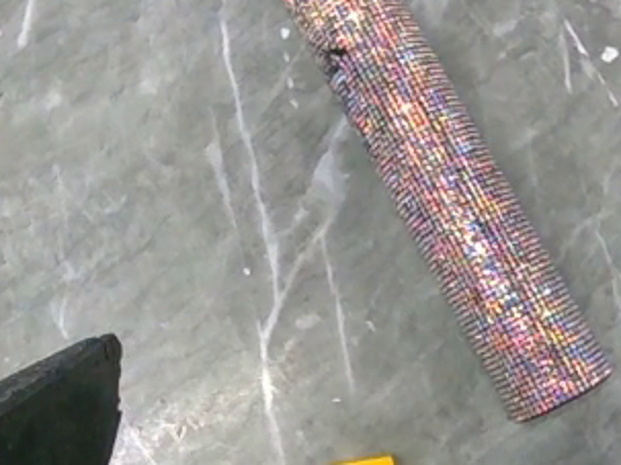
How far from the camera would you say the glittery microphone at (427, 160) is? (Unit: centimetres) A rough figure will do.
30 centimetres
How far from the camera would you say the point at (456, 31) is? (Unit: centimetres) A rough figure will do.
35 centimetres
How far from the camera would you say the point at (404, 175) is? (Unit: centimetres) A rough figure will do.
30 centimetres
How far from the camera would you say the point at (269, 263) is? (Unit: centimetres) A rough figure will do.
33 centimetres
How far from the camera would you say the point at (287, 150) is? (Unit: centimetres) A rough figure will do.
34 centimetres
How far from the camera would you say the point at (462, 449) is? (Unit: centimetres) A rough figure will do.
31 centimetres
